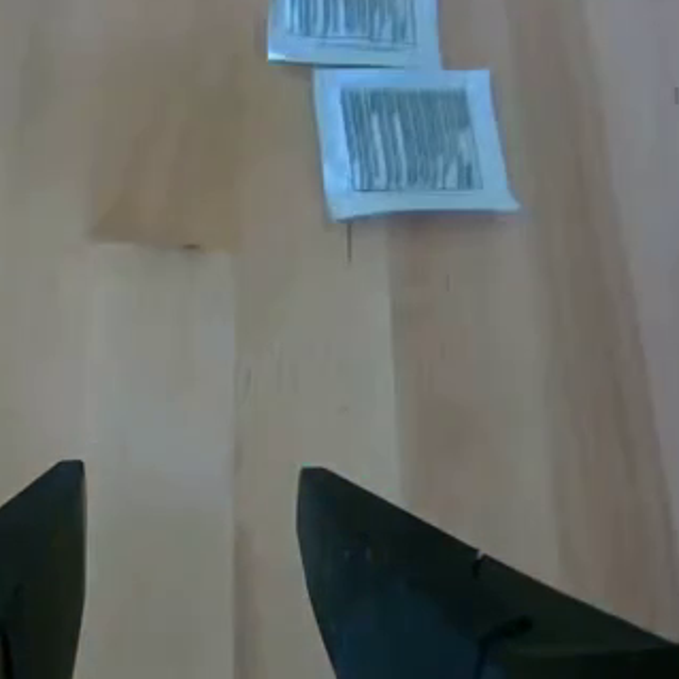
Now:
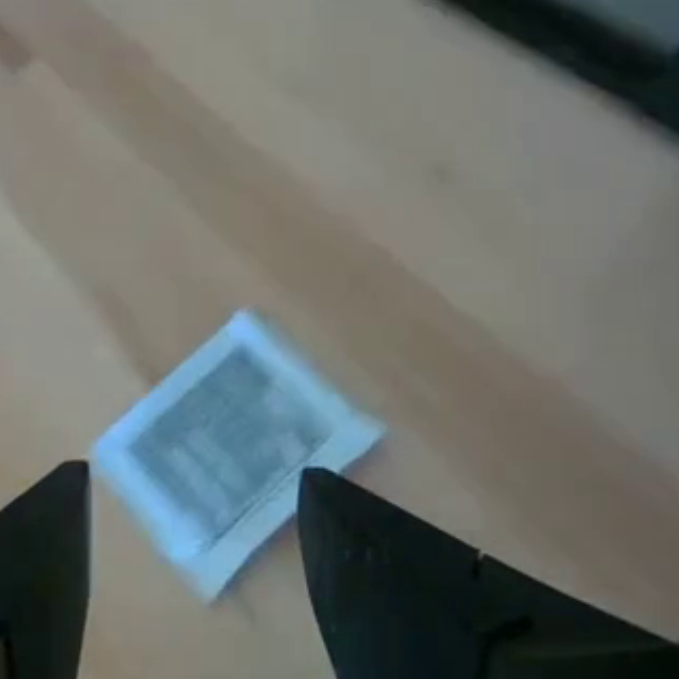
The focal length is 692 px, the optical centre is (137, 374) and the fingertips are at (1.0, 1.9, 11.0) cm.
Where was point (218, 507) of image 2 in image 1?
[380, 173]
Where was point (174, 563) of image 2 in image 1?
[326, 182]
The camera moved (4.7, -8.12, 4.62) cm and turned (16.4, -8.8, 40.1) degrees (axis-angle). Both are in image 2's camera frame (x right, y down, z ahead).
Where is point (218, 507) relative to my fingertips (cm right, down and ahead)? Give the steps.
Same point in image 1: (380, 173)
Lens distortion: small
Without the rotation = (380, 173) rotated by (-16.4, 8.8, -40.1) degrees = (354, 216)
Disparity in y = 216 - 507 = -291 px
Pixels from centre = 216 - 374 = -158 px
Depth = (focal length * move down - pixels from centre * move ahead) / disparity = (692 * (-8.12) - (-158) * 4.62) / (-291) = (-5619.04 - (-729.96)) / (-291) = -4889.08 / (-291) = 16.8 cm
Right of the camera = (x - centre x) * depth / focal length = (218 - 137) * 16.8 / 692 = 2.0 cm
Down from the camera = (y - centre y) * depth / focal length = (507 - 374) * 16.8 / 692 = 3.2 cm
Offset = (right, down, depth) - fingertips = (2.0, 3.2, 16.8) - (1.0, 1.9, 11.0) = (1.0, 1.3, 5.8) cm
Would closing now pinch that exact spot? no
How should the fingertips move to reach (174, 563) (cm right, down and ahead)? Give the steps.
Same point in image 1: (326, 182)
Lens distortion: small
Without the rotation = (326, 182) rotated by (-16.4, 8.8, -40.1) degrees = (320, 257)
Disparity in y = 257 - 563 = -306 px
Pixels from centre = 257 - 374 = -117 px
Depth = (focal length * move down - pixels from centre * move ahead) / disparity = (692 * (-8.12) - (-117) * 4.62) / (-306) = (-5619.04 - (-540.54)) / (-306) = -5078.5 / (-306) = 16.6 cm
Right of the camera = (x - centre x) * depth / focal length = (174 - 137) * 16.6 / 692 = 0.9 cm
Down from the camera = (y - centre y) * depth / focal length = (563 - 374) * 16.6 / 692 = 4.5 cm
Offset = (right, down, depth) - fingertips = (0.9, 4.5, 16.6) - (1.0, 1.9, 11.0) = (-0.1, 2.6, 5.6) cm
Would closing now pinch that exact spot? no
